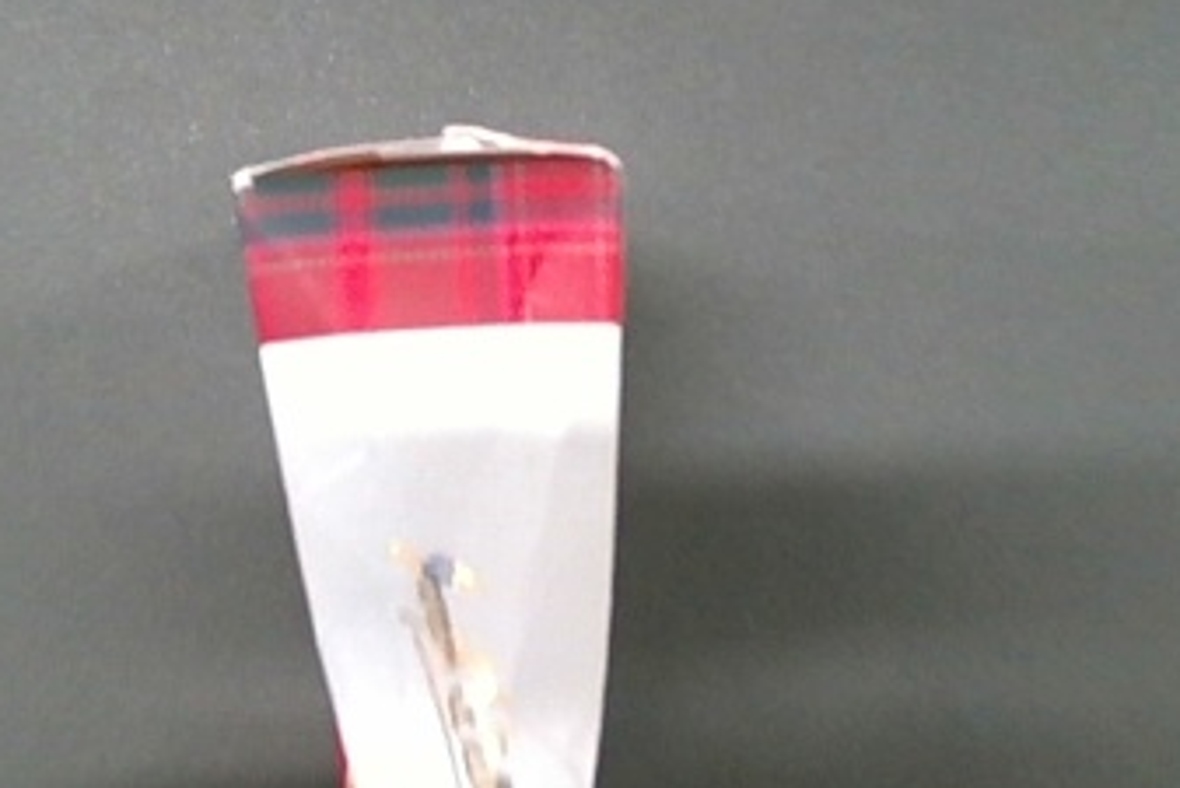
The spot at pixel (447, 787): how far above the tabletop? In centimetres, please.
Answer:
10.5
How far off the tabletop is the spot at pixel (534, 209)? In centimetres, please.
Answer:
10.3
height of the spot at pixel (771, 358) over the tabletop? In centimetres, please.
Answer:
0.0
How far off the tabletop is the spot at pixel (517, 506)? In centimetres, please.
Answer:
10.5
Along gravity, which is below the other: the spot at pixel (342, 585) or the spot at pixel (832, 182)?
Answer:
spot at pixel (832, 182)
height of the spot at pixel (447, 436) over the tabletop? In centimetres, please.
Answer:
10.6
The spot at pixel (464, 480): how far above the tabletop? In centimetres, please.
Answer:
10.5
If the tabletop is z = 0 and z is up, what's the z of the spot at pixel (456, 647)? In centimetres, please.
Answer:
10.5
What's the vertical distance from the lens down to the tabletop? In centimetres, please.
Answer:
24.6
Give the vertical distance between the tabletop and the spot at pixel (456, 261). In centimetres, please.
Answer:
10.5
